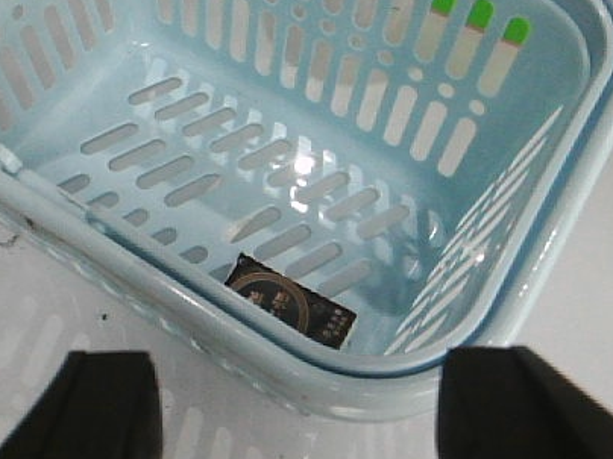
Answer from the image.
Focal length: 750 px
### Report the depth value at the spot at x=2, y=108. Report lengths in millimeters. Return JSON.
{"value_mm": 429}

### Depth estimate for the spot at x=47, y=109, please. Report lengths in millimeters. Return JSON.
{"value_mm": 463}

### What's farther from the viewpoint: the spot at x=499, y=0 or the spot at x=223, y=90? Return JSON.
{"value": "spot at x=223, y=90"}

### For this image, determine the depth of the spot at x=310, y=223. Report lengths in millimeters. Return JSON.
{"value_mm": 458}

### Estimate the camera's range to the spot at x=325, y=202. Report lengths in millimeters. Return JSON.
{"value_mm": 466}

### What's the camera depth reading for the spot at x=369, y=231 in millimeters? Return JSON.
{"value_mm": 460}

### The spot at x=223, y=90 from the spot at x=47, y=109, distance in millimeters? Return JSON.
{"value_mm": 113}

